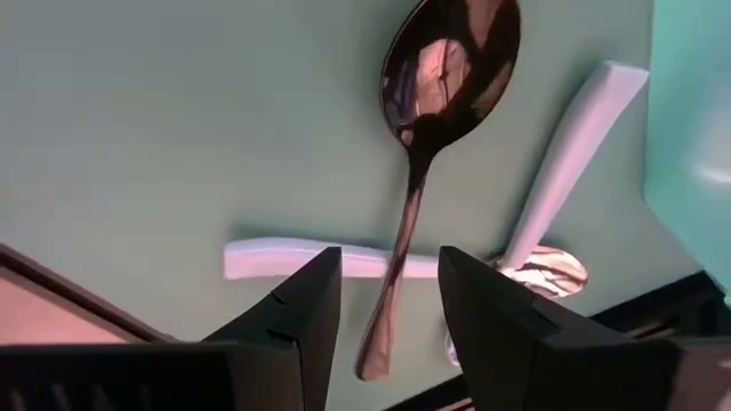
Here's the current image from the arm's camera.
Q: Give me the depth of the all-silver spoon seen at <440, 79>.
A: 4.2 inches
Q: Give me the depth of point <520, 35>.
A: 4.0 inches
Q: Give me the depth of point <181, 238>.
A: 5.7 inches
